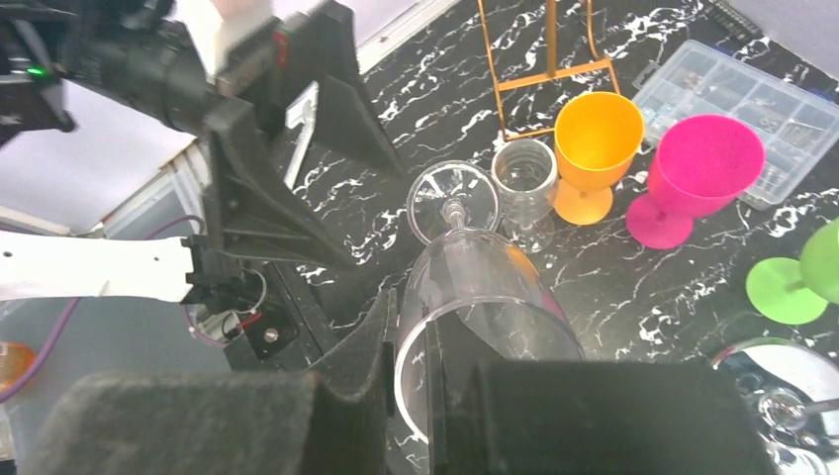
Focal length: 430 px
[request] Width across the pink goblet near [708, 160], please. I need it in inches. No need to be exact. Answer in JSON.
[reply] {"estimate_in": 3}
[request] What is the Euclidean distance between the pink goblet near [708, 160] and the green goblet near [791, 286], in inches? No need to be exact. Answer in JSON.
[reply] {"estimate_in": 7}
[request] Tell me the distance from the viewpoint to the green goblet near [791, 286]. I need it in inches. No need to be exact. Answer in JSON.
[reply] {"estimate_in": 18}
